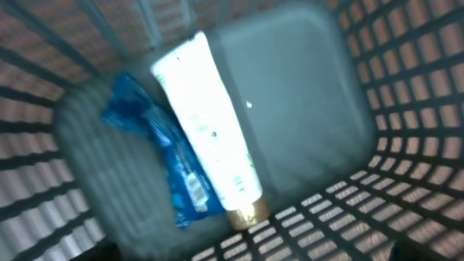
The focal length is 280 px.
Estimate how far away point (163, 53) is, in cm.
32.0
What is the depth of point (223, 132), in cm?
30.7
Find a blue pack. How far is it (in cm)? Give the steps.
Location: (134, 113)
Edge pixels: (114, 84), (207, 215)
Apparent span = sqrt((207 - 114)^2 + (215 - 84)^2) = 161 px
Actual span ≈ 17.4 cm
Distance = focal length * actual span / apparent span = 280 * 17.4 / 161 = 30.3 cm
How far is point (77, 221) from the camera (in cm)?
28.0
